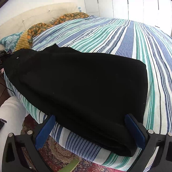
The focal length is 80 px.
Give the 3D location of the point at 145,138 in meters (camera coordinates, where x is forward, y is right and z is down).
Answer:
(0.047, 0.053, 0.047)

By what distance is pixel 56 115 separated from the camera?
0.112m

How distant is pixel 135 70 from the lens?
0.128m

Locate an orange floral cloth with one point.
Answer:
[56, 22]

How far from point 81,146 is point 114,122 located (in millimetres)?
57

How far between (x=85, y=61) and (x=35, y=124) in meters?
0.732

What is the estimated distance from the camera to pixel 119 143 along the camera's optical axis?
0.248ft

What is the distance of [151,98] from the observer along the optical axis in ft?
0.364

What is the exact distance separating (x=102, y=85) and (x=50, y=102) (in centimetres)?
9.0

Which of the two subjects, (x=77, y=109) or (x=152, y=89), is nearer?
(x=77, y=109)

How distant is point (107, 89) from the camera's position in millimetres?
124

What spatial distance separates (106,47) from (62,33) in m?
0.472

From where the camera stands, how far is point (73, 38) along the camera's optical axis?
40.3cm

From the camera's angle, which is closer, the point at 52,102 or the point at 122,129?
the point at 122,129

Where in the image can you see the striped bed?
[160, 66]

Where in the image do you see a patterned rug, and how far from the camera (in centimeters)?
(56, 155), 40.8 centimeters

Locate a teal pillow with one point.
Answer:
(10, 39)

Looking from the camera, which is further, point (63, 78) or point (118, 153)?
point (63, 78)

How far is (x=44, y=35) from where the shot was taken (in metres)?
0.584

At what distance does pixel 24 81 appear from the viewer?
0.521ft

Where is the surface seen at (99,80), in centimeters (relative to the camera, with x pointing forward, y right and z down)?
(13.5, 2.3, -0.9)
